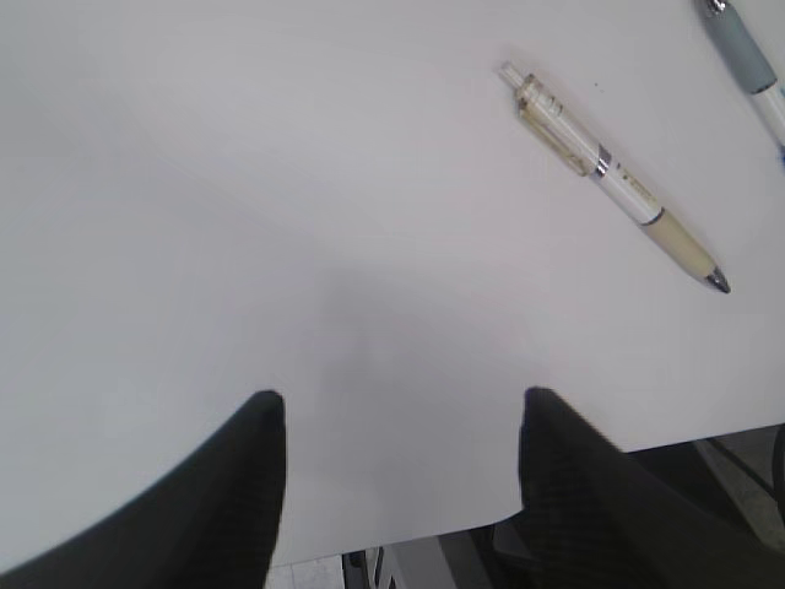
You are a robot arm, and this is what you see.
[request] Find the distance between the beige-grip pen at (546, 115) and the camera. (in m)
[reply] around 0.257 metres
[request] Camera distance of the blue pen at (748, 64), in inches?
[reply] around 10.5 inches
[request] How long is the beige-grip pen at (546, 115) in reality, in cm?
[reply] around 14.7 centimetres
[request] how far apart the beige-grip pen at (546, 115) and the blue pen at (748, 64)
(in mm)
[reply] around 95 millimetres
